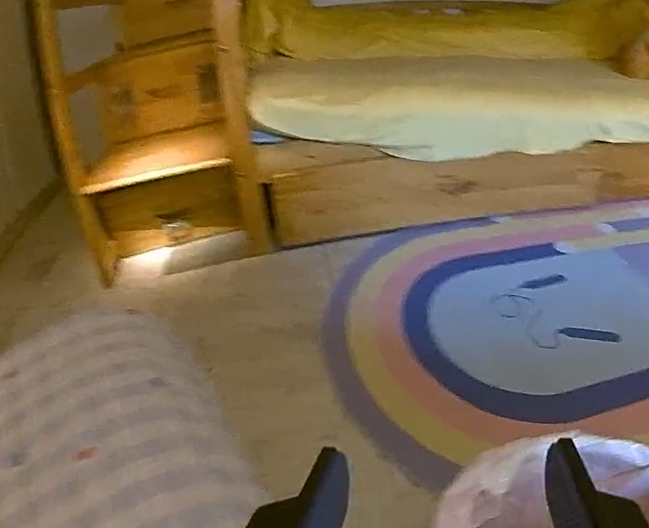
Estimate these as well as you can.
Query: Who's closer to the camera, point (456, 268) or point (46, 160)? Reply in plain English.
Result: Point (456, 268) is closest.
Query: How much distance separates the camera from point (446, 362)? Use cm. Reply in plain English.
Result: It's 88.9 cm away.
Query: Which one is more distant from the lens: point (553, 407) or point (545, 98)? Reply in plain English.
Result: Point (545, 98) is the farther one.
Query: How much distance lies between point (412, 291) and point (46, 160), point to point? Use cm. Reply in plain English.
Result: Best guess: 192.6 cm.
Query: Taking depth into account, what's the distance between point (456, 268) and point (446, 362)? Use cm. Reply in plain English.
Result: About 32.7 cm, straight-line.
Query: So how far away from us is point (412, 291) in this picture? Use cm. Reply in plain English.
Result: I'd say 109.7 cm.
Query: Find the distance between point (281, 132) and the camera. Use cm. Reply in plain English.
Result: Maybe 118.6 cm.
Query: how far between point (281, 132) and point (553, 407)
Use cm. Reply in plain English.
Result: 84.3 cm or so.
